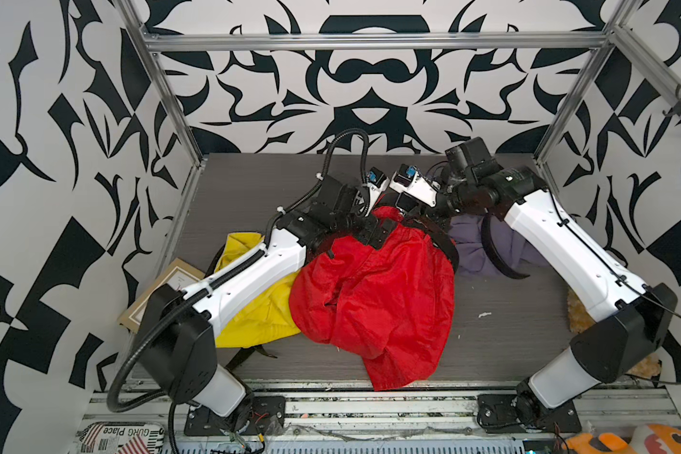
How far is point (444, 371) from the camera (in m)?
0.812
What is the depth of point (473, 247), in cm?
96.0
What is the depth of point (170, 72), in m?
1.017
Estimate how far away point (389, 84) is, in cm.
106.4
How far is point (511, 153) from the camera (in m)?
1.258
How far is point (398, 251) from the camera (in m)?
0.778
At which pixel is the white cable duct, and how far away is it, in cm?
(334, 451), 71.6 cm
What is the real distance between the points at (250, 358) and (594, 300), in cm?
68.6
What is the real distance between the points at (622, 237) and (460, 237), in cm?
39.0
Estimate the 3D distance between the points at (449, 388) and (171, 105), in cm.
106.3
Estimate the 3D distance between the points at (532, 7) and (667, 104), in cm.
37.4
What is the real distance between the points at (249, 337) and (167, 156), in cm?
62.4
